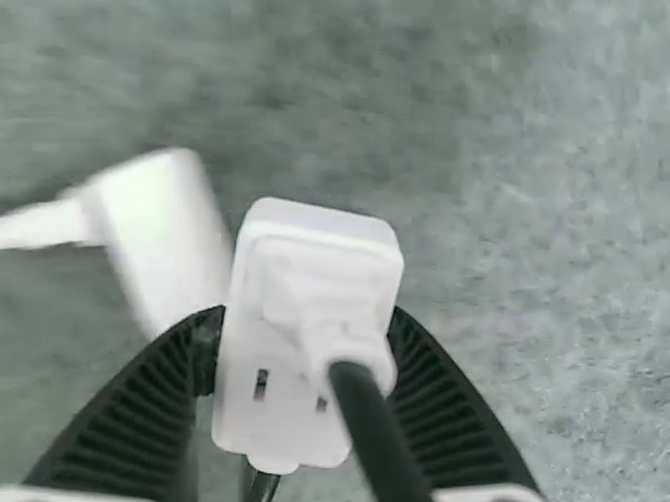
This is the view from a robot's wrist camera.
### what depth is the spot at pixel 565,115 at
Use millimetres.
The camera is 169 mm from the spot at pixel 565,115.

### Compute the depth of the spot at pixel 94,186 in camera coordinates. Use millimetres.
It's about 130 mm away.

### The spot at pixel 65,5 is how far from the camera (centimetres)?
Close to 14.6 cm.

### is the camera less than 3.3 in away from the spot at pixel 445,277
No.

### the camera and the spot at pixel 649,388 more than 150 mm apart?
Yes.

